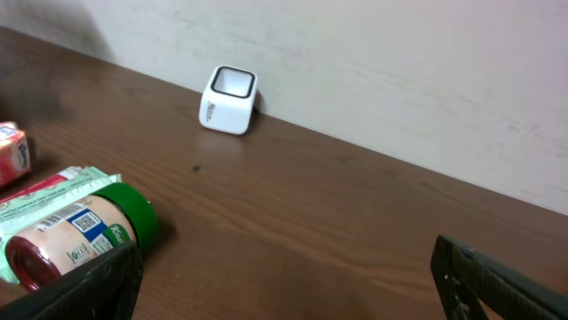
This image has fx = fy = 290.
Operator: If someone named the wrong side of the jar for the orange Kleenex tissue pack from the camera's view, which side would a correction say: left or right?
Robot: left
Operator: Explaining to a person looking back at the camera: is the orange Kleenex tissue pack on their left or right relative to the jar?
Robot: right
